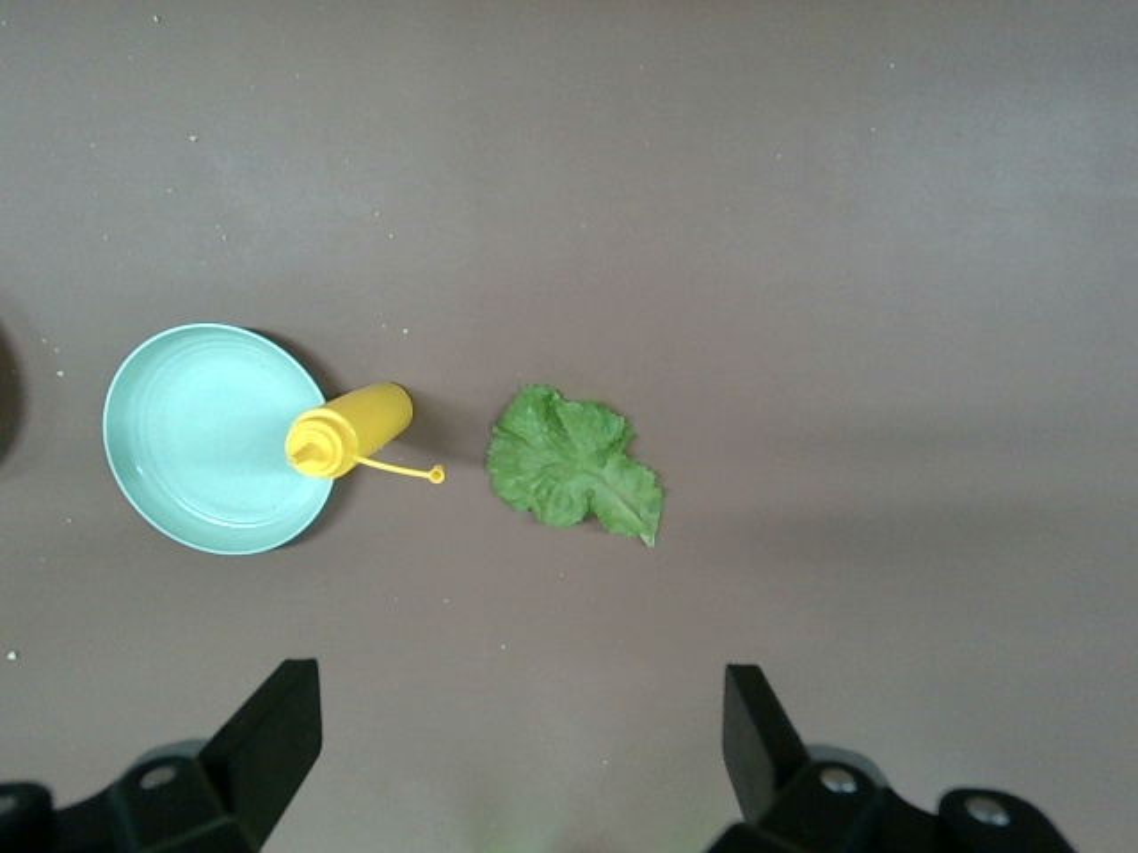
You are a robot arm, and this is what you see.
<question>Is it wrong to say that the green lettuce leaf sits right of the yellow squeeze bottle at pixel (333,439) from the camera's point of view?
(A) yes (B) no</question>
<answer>B</answer>
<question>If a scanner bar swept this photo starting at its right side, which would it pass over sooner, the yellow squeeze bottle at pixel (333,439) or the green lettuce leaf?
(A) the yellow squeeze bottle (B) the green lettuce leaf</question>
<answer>B</answer>
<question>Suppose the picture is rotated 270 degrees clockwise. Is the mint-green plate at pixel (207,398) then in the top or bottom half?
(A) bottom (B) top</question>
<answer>A</answer>
